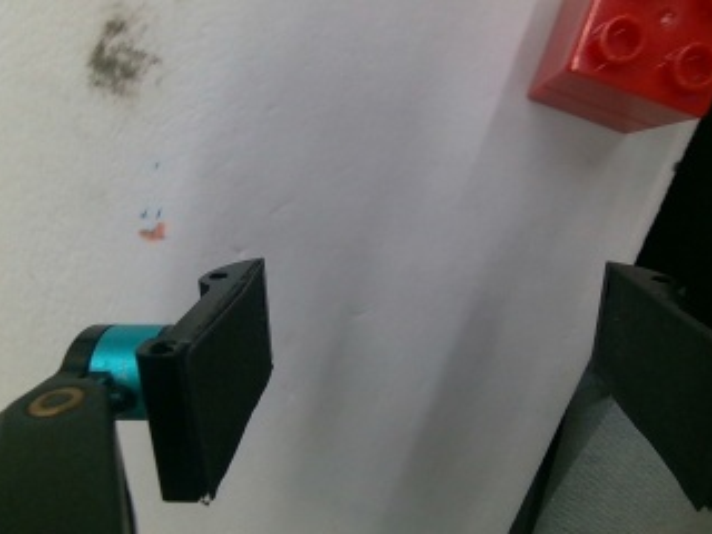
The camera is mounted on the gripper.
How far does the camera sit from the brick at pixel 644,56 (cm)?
around 9.7 centimetres

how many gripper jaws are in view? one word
Two

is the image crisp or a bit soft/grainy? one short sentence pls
It's a bit soft and grainy.

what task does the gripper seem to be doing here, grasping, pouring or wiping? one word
Grasping

